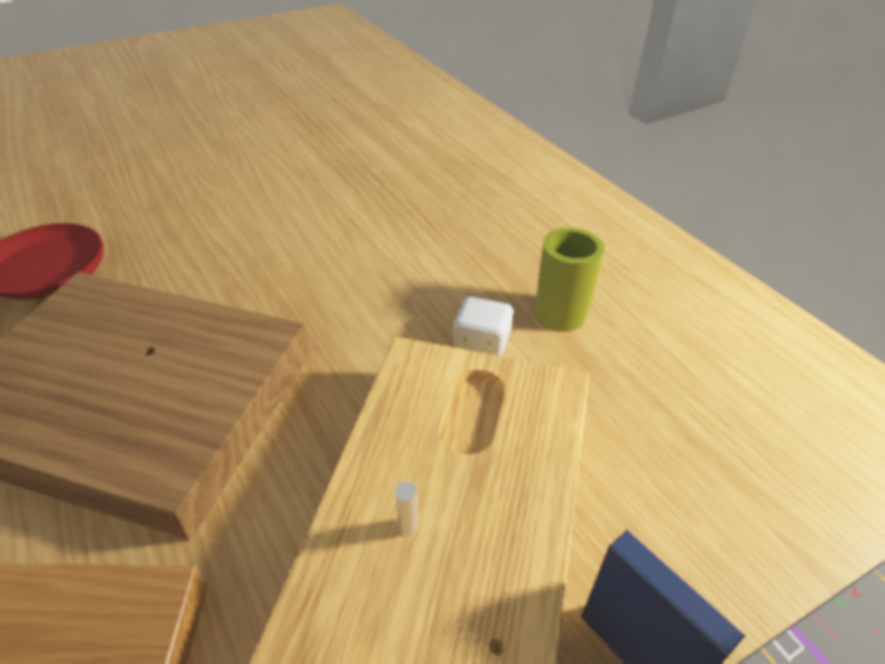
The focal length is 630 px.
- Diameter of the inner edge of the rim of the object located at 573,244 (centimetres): 2.5
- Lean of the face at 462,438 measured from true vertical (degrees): 90
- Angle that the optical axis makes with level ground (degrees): 44
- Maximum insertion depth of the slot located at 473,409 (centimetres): 0.7
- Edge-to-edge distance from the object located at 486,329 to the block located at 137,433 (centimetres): 7.8
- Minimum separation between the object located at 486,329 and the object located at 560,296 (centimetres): 2.0
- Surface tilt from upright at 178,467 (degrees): 90
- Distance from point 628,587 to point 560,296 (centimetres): 17.2
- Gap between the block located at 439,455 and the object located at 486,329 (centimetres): 0.6
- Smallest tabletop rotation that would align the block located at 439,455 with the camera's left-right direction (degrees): 76
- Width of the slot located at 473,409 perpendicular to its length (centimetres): 2.4
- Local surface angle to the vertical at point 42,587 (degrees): 90
